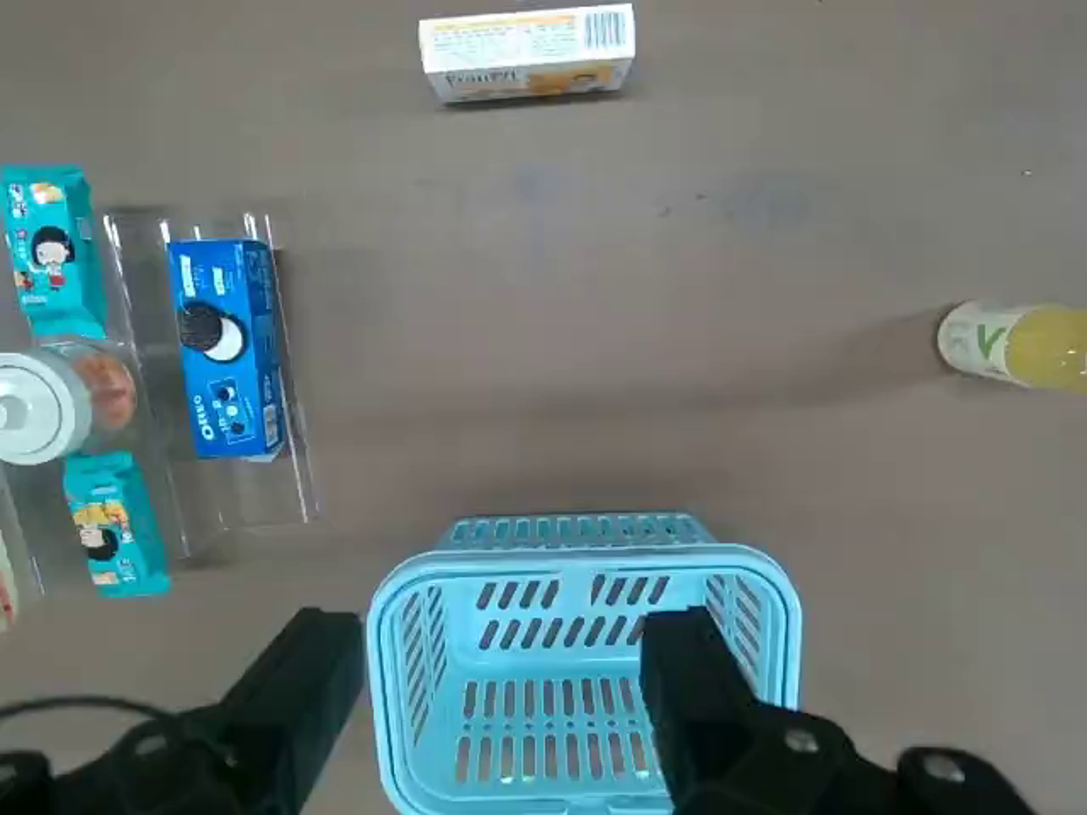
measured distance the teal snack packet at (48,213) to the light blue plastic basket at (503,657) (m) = 0.545
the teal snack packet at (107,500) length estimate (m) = 0.119
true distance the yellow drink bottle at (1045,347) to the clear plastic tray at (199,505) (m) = 0.741
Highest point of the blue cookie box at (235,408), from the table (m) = 0.088
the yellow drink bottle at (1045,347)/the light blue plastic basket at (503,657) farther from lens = light blue plastic basket
